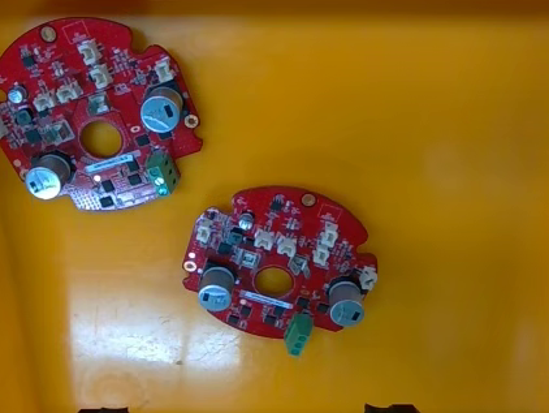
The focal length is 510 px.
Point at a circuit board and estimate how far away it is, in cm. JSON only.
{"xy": [51, 85], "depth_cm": 22.0}
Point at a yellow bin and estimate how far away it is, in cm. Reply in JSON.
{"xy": [400, 7], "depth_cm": 21.7}
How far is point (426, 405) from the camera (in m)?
0.289
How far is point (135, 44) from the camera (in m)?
0.224
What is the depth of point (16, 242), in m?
0.261
